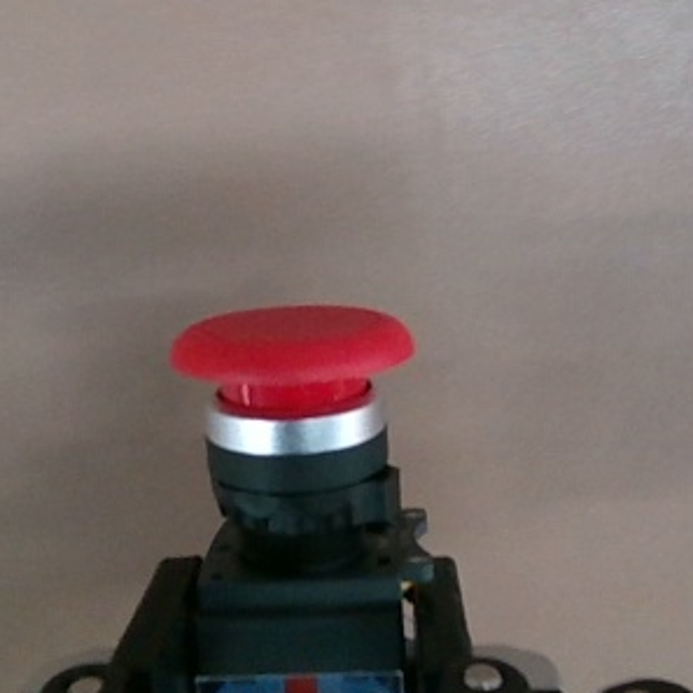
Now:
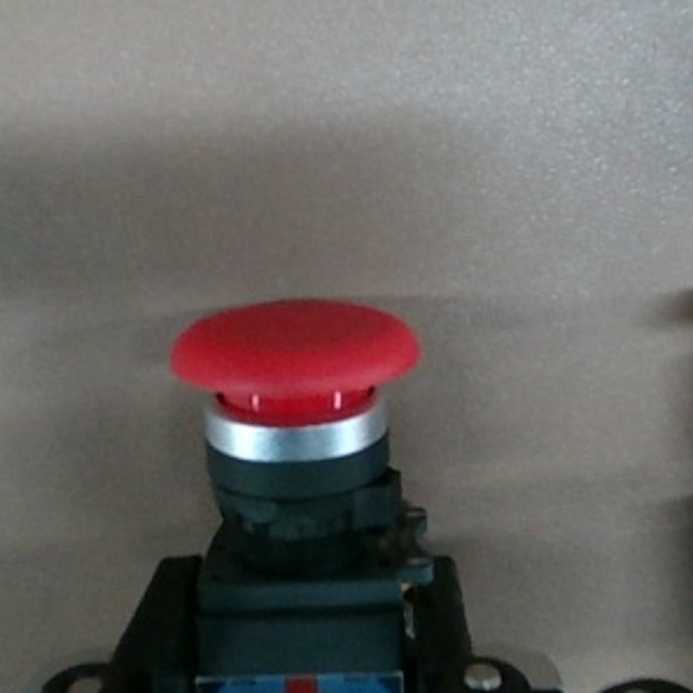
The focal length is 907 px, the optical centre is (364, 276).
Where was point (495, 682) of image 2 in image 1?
on the gripper
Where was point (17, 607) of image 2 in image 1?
[429, 362]
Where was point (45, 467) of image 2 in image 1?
[450, 264]
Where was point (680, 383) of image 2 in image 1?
out of view
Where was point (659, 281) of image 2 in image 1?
out of view
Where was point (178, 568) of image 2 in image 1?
on the gripper
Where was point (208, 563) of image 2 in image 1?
on the gripper
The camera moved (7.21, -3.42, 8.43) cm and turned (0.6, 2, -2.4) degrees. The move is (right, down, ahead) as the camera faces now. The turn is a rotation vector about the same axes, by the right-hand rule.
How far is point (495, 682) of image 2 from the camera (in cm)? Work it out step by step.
Same point in image 1: it moves with the camera, so can't triangulate
Estimated depth ≈ 11.5 cm
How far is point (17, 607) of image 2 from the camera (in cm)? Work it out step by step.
Same point in image 1: (429, 362)
Lens distortion: small
With the camera's turn undone = (429, 362) rotated by (-0.6, -2, 2.4) degrees = (393, 373)
Disparity in x = 393 − 17 = 376 px
Pixels from centre = 393 − 364 = 29 px
Depth = (focal length × move right − pixels from centre × move ahead) ÷ disparity = (907 × 7.21 − 29 × 8.43) ÷ 376 = (6539.47 − 244.47) ÷ 376 = 6295 ÷ 376 = 16.7 cm
